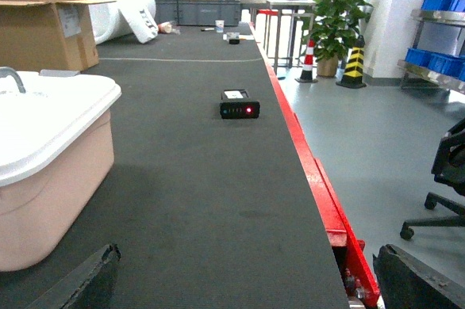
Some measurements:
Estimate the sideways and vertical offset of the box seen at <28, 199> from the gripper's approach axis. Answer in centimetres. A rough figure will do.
Left by 21cm, down by 11cm.
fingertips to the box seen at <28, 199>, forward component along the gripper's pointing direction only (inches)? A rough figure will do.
Approx. 8in.
